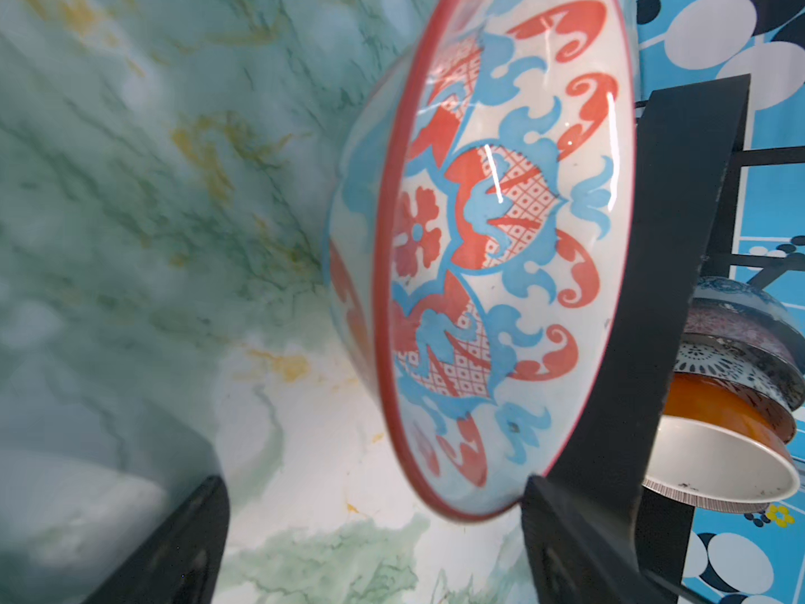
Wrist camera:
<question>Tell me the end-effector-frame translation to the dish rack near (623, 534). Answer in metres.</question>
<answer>Right 0.091 m, then down 0.047 m, then forward 0.019 m</answer>
